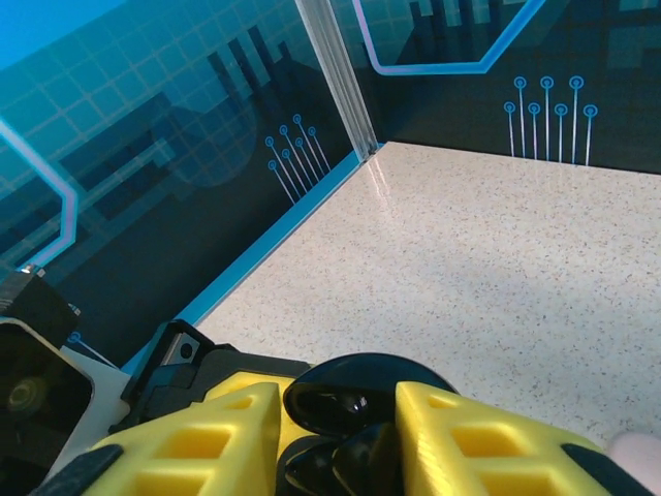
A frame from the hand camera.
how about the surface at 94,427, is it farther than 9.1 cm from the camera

Yes.

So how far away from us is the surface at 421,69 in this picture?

67 cm.

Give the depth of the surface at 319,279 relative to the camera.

62 cm.

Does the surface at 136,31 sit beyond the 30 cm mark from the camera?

Yes.

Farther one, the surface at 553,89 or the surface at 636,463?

The surface at 553,89.

